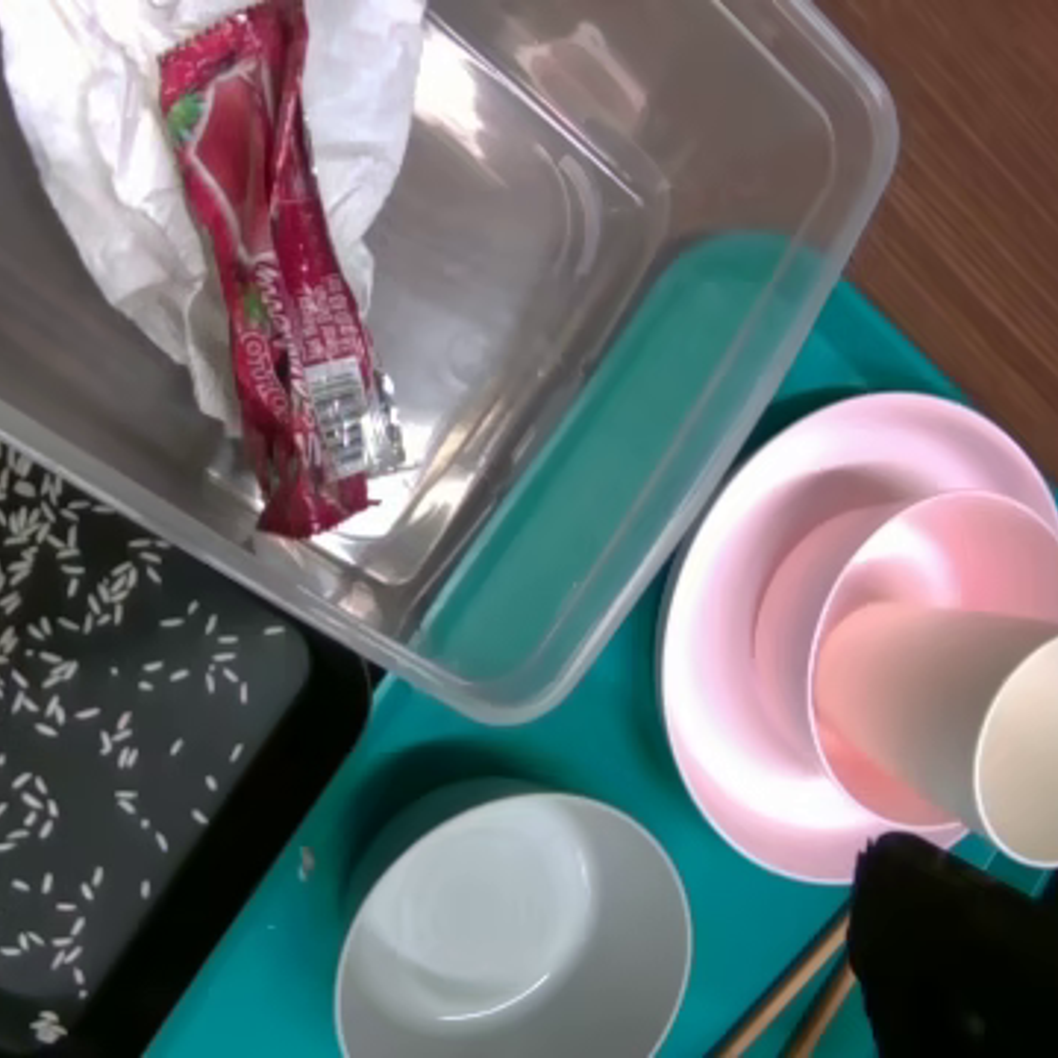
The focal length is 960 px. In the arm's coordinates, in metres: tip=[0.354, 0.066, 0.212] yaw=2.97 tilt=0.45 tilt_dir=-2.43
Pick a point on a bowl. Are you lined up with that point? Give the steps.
Bowl: pixel (518, 941)
Going straight down, the gripper lands at: (198, 561)
Offset right in the picture ≈ 0.112 m
Offset up in the picture ≈ -0.142 m
Picture right, in the arm's axes = (cos(yaw), sin(yaw)) = (cos(2.97), sin(2.97)) = (-0.985, 0.171)
Picture up, in the arm's axes = (-sin(yaw), cos(yaw)) = (-0.171, -0.985)
Move = offset right · picture right + offset up · picture up = 0.112 · (-0.985, 0.171) + (-0.142) · (-0.171, -0.985) = (-0.086, 0.159) m
New position = tip + move = (0.354, 0.066) + (-0.086, 0.159) = (0.268, 0.225) m
Length of the move = √((-0.086)² + 0.159²) = 0.181 m
Lined up (within 0.02 m)? 0.181 ≥ 0.02, so no
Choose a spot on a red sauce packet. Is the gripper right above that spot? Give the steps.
Red sauce packet: pixel (315, 412)
Going straight down, the gripper lands at: (198, 561)
Offset right in the picture ≈ 0.029 m
Offset up in the picture ≈ 0.047 m
Picture right, in the arm's axes = (cos(yaw), sin(yaw)) = (cos(2.97), sin(2.97)) = (-0.985, 0.171)
Picture up, in the arm's axes = (-sin(yaw), cos(yaw)) = (-0.171, -0.985)
Move = offset right · picture right + offset up · picture up = 0.029 · (-0.985, 0.171) + 0.047 · (-0.171, -0.985) = (-0.037, -0.041) m
New position = tip + move = (0.354, 0.066) + (-0.037, -0.041) = (0.317, 0.025) m
Length of the move = √((-0.037)² + (-0.041)²) = 0.055 m
Lined up (within 0.02 m)? 0.055 ≥ 0.02, so no
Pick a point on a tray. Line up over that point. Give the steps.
Tray: pixel (257, 1000)
Going straight down, the gripper lands at: (198, 561)
Offset right in the picture ≈ 0.017 m
Offset up in the picture ≈ -0.153 m
Picture right, in the arm's axes = (cos(yaw), sin(yaw)) = (cos(2.97), sin(2.97)) = (-0.985, 0.171)
Picture up, in the arm's axes = (-sin(yaw), cos(yaw)) = (-0.171, -0.985)
Move = offset right · picture right + offset up · picture up = 0.017 · (-0.985, 0.171) + (-0.153) · (-0.171, -0.985) = (0.009, 0.154) m
New position = tip + move = (0.354, 0.066) + (0.009, 0.154) = (0.363, 0.220) m
Length of the move = √(0.009² + 0.154²) = 0.154 m
Lined up before the move (within 0.02 m)? 0.154 ≥ 0.02, so no
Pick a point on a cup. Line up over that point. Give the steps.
Cup: pixel (1000, 706)
Going straight down, the gripper lands at: (198, 561)
Offset right in the picture ≈ 0.223 m
Offset up in the picture ≈ -0.036 m
Picture right, in the arm's axes = (cos(yaw), sin(yaw)) = (cos(2.97), sin(2.97)) = (-0.985, 0.171)
Picture up, in the arm's axes = (-sin(yaw), cos(yaw)) = (-0.171, -0.985)
Move = offset right · picture right + offset up · picture up = 0.223 · (-0.985, 0.171) + (-0.036) · (-0.171, -0.985) = (-0.213, 0.074) m
New position = tip + move = (0.354, 0.066) + (-0.213, 0.074) = (0.141, 0.140) m
Length of the move = √((-0.213)² + 0.074²) = 0.225 m
Lined up before the move (within 0.02 m)? 0.225 ≥ 0.02, so no
